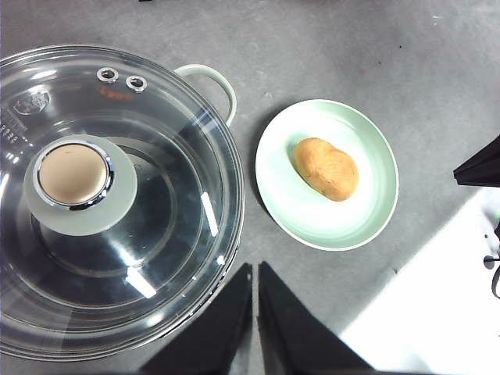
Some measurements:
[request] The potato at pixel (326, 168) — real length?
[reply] It measures roughly 9.2 centimeters.
